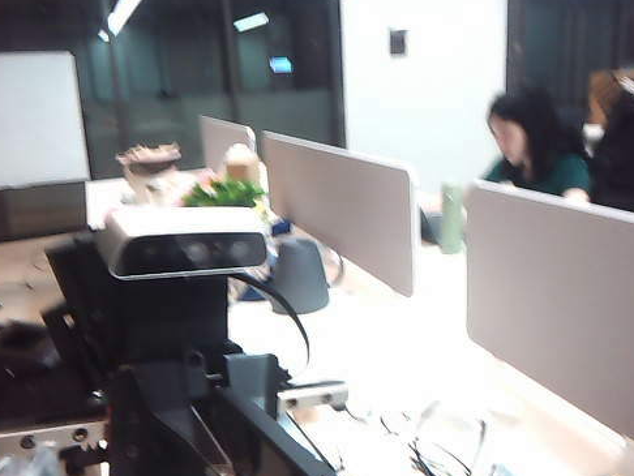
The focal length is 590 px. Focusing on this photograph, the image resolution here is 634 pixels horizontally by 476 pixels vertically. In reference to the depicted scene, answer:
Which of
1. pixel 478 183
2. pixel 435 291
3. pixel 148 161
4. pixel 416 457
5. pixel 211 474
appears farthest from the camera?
pixel 148 161

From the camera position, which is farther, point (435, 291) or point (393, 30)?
point (393, 30)

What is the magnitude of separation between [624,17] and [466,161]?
205.8cm

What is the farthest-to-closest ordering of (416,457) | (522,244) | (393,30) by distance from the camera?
1. (393,30)
2. (522,244)
3. (416,457)

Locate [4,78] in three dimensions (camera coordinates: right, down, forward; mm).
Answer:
(-1972, -1006, 3780)

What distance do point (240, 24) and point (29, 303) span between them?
2698 mm

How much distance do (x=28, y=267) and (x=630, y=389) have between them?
162.23 inches

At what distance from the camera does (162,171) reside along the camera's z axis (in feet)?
8.286

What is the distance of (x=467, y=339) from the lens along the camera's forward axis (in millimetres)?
1229

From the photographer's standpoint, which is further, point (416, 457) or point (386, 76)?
point (386, 76)

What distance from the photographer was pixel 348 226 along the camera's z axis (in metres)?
1.667

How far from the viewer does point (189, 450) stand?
23.6 centimetres

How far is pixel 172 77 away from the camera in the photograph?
4686 mm

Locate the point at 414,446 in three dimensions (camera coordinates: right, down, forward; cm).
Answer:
(14.4, 30.9, 88.4)

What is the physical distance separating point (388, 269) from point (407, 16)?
3564mm

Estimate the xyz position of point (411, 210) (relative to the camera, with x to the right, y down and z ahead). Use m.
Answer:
(0.213, -0.062, 1.327)

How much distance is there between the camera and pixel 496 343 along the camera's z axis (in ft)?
3.580

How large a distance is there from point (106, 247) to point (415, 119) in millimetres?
4594

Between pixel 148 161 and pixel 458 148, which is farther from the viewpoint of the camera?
pixel 458 148

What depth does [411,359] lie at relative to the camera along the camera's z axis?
1.161 m

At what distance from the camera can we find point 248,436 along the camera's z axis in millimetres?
209

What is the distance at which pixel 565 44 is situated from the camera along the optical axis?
17.098 feet

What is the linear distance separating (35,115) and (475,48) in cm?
328.2
